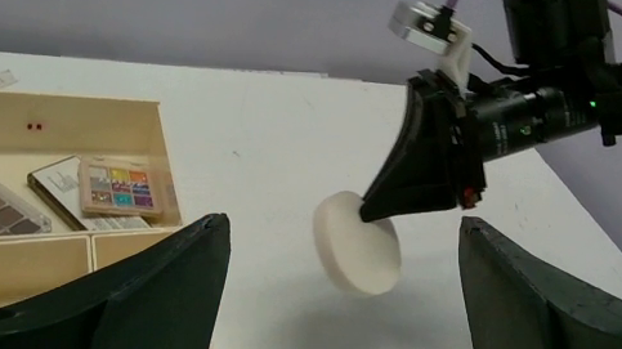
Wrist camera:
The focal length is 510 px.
Query: Which horizontal direction should the pale wooden box at (7, 269) be moved so that it is in the centre of the image, not off to one side?
Result: right
Query: If the robot picked up the pale wooden box at (7, 269), would it need to carry it left or right to reach the round white disc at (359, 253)?
Result: right
Query: With the square glitter palette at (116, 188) as reference, answer right or left: where is the pale wooden box at (7, 269) in the image?
Result: left
Query: Moving the square glitter palette toward the pale wooden box at (7, 269): up or down, as seen in the picture?
Result: down
